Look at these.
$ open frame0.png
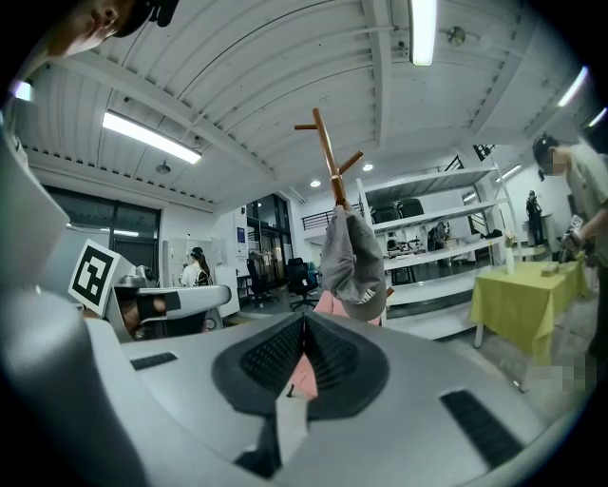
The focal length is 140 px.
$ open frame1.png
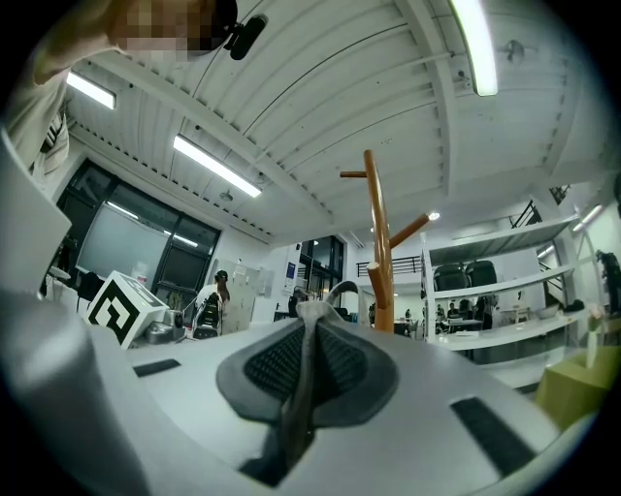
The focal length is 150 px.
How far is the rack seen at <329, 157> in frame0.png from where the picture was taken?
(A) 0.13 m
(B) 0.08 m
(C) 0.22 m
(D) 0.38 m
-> (D) 0.38 m
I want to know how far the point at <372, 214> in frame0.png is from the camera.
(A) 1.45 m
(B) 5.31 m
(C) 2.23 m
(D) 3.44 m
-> (A) 1.45 m
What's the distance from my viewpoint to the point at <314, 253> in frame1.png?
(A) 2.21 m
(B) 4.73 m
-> (B) 4.73 m
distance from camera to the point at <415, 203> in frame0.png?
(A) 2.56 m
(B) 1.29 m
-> (B) 1.29 m
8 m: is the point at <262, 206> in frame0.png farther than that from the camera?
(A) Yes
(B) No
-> (B) No
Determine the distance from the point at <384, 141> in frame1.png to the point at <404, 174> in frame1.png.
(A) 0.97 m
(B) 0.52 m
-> (B) 0.52 m
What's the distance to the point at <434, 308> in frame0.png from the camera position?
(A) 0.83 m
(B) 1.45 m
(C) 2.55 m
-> (B) 1.45 m
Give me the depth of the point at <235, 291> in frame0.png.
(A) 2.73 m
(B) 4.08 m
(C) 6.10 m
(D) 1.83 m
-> (A) 2.73 m
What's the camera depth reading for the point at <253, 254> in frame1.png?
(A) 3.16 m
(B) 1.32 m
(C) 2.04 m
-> (A) 3.16 m
